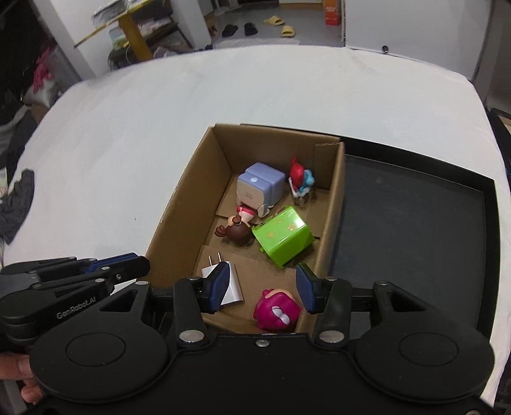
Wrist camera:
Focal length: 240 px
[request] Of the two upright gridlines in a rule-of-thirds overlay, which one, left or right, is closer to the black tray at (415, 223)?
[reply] Right
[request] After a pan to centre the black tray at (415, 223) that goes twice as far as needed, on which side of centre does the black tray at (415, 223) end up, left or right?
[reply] Left
